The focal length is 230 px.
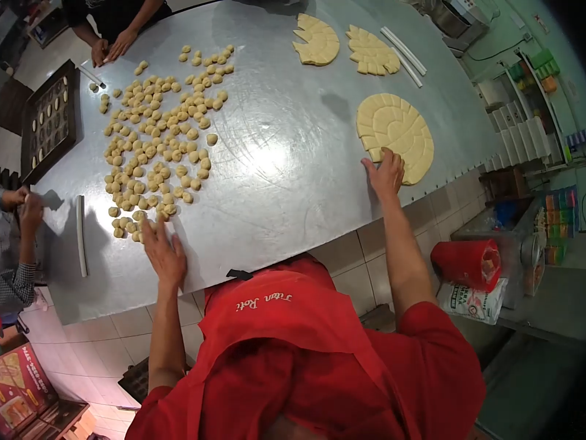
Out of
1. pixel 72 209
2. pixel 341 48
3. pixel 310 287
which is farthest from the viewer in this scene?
pixel 341 48

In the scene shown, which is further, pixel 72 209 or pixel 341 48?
pixel 341 48

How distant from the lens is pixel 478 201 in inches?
63.34

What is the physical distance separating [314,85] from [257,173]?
35.4 centimetres

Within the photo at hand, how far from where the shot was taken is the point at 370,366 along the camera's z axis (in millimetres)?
184

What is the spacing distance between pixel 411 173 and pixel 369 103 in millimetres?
270

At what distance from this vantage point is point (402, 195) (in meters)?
0.66

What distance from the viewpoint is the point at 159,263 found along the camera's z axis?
1.587ft

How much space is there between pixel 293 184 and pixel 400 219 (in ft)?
0.98

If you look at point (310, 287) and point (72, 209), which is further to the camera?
point (72, 209)

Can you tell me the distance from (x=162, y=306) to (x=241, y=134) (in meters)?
0.50

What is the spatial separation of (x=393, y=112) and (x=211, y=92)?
60.6cm

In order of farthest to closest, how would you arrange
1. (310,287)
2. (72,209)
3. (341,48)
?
(341,48) → (72,209) → (310,287)

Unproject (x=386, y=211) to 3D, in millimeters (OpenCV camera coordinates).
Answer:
(244, -20, 554)

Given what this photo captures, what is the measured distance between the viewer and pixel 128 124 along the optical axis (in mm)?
533

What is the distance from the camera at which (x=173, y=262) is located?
1.635ft

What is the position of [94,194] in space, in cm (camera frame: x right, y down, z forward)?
(-61.6, -7.6, 50.0)

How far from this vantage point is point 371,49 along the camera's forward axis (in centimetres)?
65.7

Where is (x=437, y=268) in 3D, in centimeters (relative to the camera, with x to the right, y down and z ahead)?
(123.7, 41.2, 159.2)

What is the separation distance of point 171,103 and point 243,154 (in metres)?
0.30

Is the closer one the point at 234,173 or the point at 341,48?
the point at 234,173

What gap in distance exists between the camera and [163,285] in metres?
0.47

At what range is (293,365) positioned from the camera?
20.8 cm
